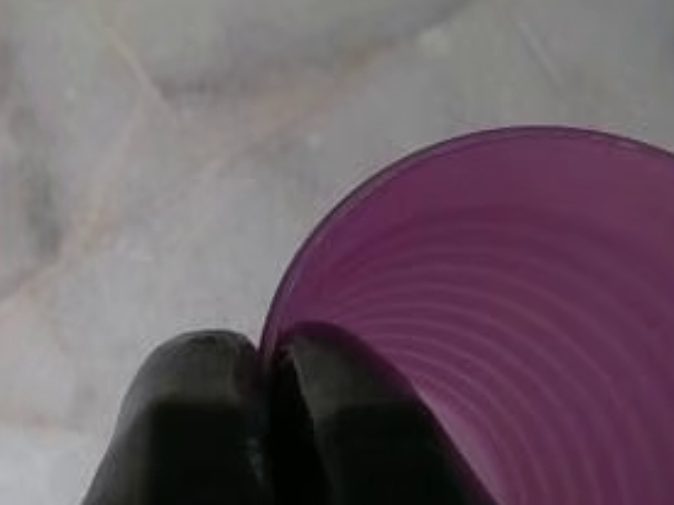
Q1. Need depth of the purple cup seen at (643, 469) from the camera. I need it in cm. Return JSON.
A1. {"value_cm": 14.0}

Q2. Give an estimate of the distance between the spot at (8, 371) and the purple cup seen at (643, 469). I need it in cm. Return JSON.
A2. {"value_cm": 60.6}

Q3. How far apart, point to point, are the spot at (82, 310) and the spot at (216, 283), in cm? Return JSON.
A3. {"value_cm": 9.9}

Q4. depth from camera for the spot at (42, 42)
I need it in cm. Return JSON.
A4. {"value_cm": 73.7}

Q5. Depth estimate for the spot at (270, 94), please. I need it in cm. Return JSON.
A5. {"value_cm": 74.9}

Q6. Measure how far the spot at (305, 60) and the spot at (42, 42) are from each other. I need it in cm. Return JSON.
A6. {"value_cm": 19.9}

